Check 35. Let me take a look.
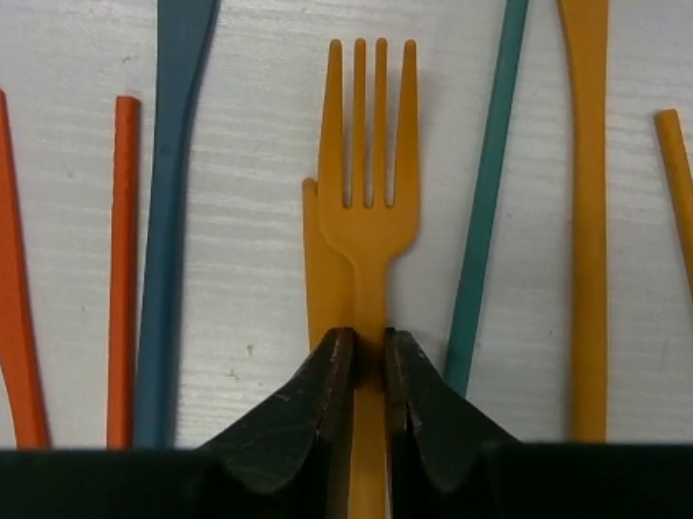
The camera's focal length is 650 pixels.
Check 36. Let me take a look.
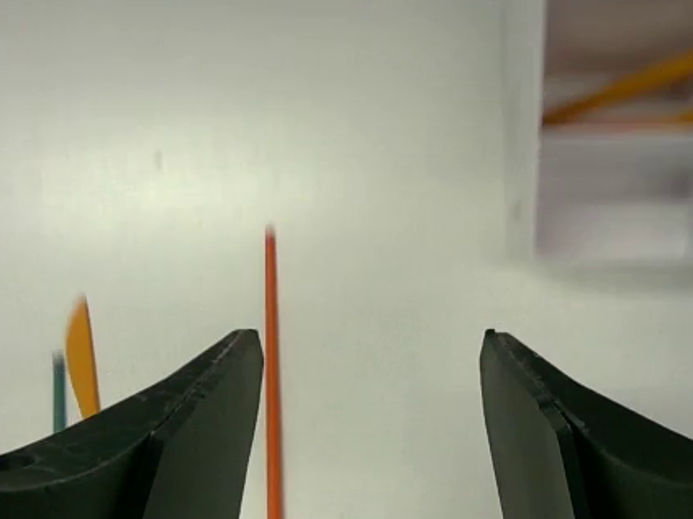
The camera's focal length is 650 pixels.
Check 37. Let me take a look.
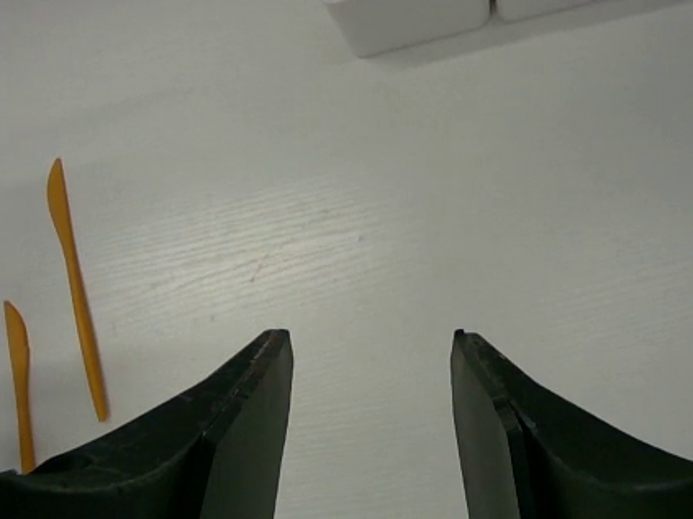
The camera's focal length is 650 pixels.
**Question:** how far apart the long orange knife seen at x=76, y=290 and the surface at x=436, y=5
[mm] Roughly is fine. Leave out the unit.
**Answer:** 296

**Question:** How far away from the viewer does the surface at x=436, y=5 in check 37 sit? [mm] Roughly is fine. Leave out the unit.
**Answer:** 368

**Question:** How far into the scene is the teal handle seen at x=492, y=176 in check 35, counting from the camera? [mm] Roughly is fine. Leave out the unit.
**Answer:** 143

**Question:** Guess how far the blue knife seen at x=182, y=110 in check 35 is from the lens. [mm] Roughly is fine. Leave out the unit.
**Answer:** 144

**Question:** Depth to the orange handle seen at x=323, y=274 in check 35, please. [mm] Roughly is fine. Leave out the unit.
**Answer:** 150

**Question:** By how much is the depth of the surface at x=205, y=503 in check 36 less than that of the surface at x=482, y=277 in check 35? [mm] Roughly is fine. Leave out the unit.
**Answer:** 44

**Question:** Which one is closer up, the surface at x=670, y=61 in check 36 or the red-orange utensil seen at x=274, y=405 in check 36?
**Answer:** surface at x=670, y=61 in check 36

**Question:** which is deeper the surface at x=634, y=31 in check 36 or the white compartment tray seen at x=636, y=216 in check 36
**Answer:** white compartment tray seen at x=636, y=216 in check 36

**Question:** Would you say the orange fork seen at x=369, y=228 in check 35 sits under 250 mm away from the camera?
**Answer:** Yes

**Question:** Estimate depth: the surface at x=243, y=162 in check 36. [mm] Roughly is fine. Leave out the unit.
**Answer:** 343

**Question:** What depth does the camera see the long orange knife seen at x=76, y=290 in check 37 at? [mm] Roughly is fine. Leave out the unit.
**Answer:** 439

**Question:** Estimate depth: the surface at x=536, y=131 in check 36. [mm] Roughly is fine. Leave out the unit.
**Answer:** 240

